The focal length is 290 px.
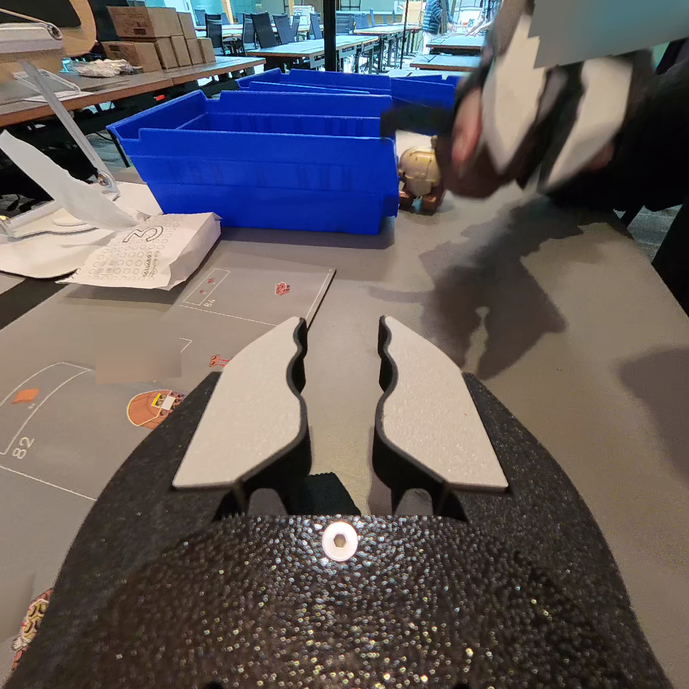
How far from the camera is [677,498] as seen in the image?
162 mm

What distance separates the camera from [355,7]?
4.836 metres

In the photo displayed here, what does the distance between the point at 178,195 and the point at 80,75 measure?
2300mm

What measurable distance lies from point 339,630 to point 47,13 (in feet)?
1.917

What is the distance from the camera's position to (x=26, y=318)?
251 millimetres

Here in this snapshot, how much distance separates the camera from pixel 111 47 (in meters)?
1.794

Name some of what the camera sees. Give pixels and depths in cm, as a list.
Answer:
- open instruction booklet (261, 294): 27.3 cm
- white paper bag (141, 257): 27.5 cm
- grey table (596, 373): 21.8 cm

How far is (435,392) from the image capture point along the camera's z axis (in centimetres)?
8.5

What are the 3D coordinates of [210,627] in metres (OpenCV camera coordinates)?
(-0.019, 0.039, 0.040)

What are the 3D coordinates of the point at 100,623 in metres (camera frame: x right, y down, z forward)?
(-0.034, 0.039, 0.040)

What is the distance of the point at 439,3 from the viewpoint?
389.8 centimetres

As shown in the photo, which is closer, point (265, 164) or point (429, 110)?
point (429, 110)

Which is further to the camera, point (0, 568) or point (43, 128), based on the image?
point (43, 128)

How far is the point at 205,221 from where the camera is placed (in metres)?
0.306

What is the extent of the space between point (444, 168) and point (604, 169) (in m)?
0.268

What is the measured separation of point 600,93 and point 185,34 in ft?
9.819

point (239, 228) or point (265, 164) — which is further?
point (239, 228)

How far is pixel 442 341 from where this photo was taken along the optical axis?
0.783 feet
